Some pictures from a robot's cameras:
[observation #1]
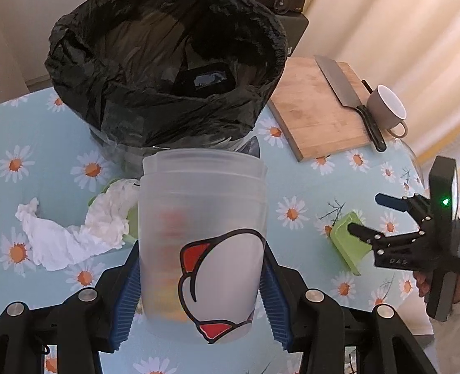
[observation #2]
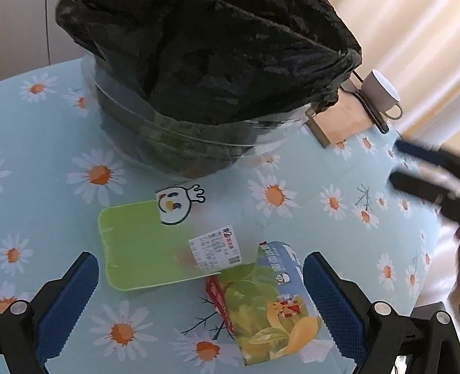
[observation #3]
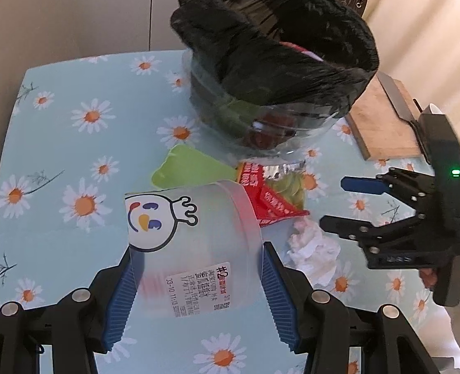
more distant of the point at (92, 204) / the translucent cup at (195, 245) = the point at (92, 204)
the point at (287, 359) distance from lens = 0.256 m
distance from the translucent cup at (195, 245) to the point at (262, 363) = 0.237 m
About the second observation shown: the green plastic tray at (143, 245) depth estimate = 0.179 m
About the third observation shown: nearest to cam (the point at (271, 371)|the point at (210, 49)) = the point at (210, 49)
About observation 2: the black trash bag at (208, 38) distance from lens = 0.103 m
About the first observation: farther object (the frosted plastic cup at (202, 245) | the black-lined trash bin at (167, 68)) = the black-lined trash bin
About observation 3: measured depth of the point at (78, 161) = 0.285 m
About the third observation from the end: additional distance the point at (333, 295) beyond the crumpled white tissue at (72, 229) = 0.087 m
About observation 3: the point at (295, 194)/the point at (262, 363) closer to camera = the point at (262, 363)
